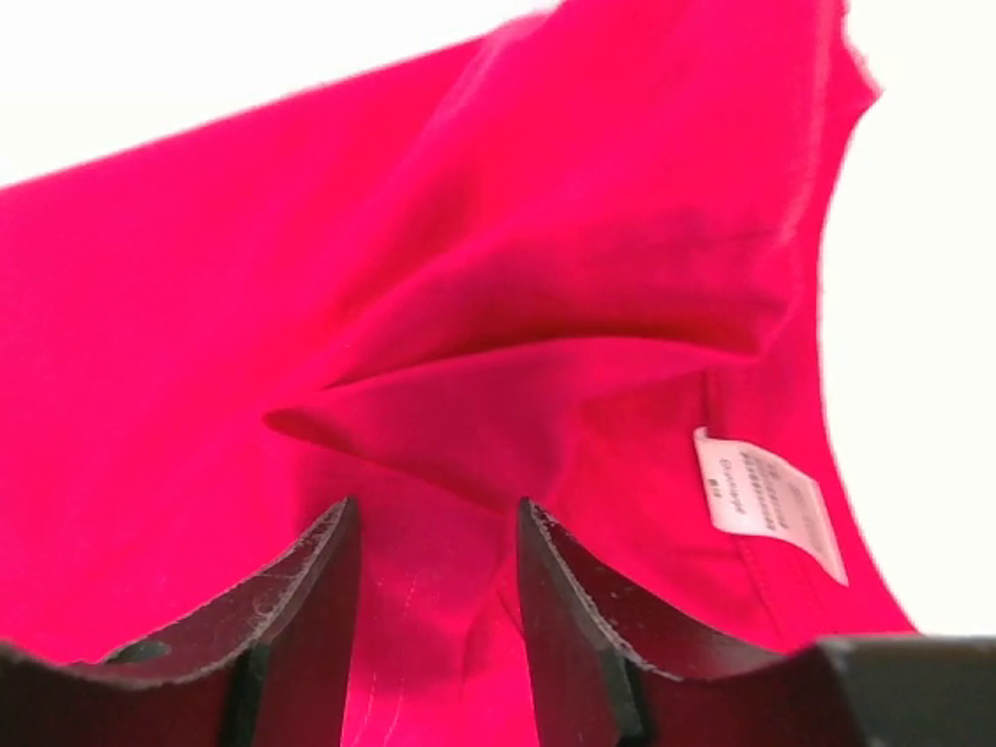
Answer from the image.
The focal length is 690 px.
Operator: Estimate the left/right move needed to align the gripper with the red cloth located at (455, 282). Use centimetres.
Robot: 0.4 cm to the right
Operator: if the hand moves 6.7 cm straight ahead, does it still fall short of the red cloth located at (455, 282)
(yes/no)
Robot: No
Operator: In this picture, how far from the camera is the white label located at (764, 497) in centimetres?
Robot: ~14.9 cm
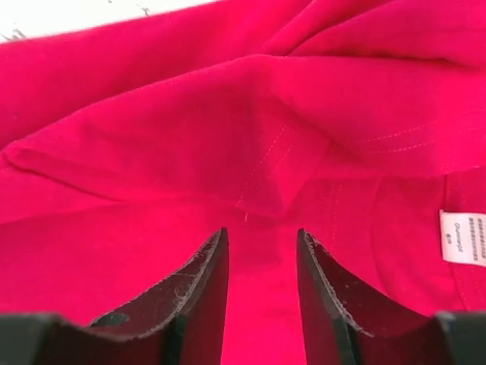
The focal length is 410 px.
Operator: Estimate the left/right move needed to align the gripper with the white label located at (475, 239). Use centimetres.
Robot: 9.7 cm to the right
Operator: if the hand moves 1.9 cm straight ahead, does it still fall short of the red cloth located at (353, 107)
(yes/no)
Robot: Yes
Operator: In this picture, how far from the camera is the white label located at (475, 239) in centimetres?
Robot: ~18.3 cm
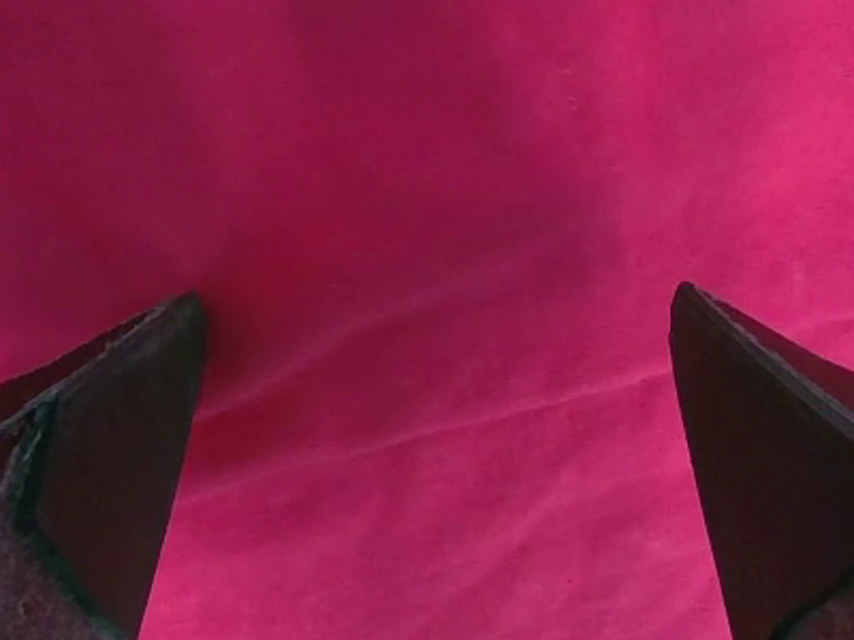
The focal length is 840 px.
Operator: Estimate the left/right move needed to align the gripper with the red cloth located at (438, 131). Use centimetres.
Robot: 0.1 cm to the right
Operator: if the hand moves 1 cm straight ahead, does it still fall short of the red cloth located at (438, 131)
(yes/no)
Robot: Yes
